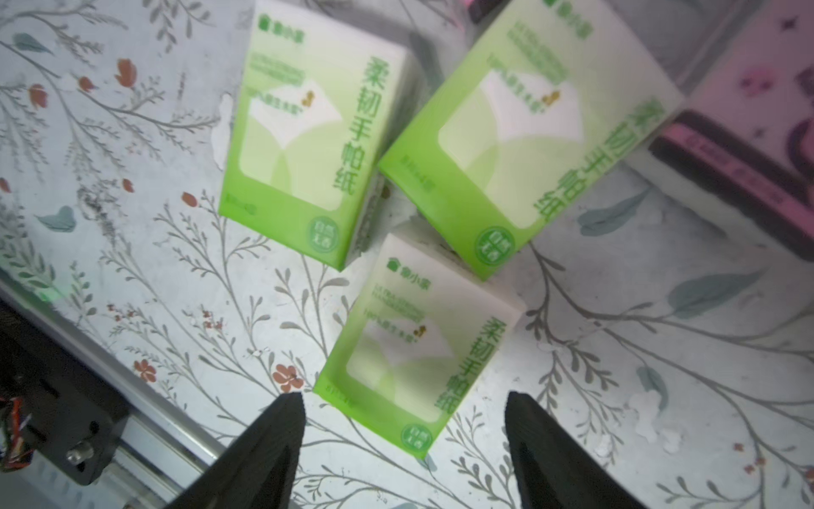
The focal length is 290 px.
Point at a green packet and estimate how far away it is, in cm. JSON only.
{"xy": [558, 92], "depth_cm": 8.0}
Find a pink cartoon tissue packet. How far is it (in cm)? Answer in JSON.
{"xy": [730, 158], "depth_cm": 7.7}
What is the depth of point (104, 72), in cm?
13.6
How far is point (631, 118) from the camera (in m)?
0.08
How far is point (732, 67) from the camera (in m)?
0.07
